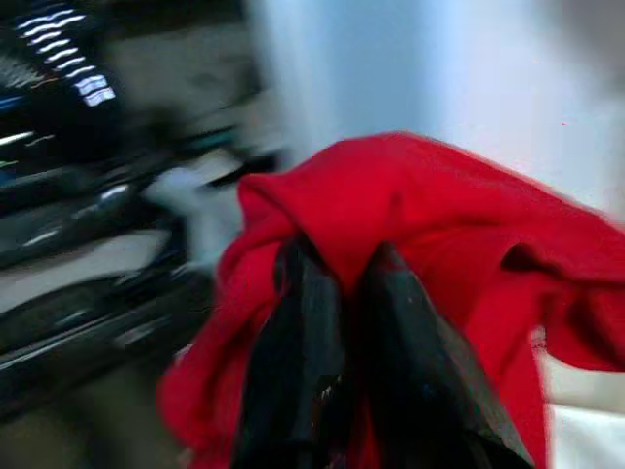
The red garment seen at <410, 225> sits 94 mm from the camera.
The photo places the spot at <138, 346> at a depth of 361 mm.
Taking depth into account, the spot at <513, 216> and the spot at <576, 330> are 34 mm apart.
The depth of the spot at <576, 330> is 101 mm.
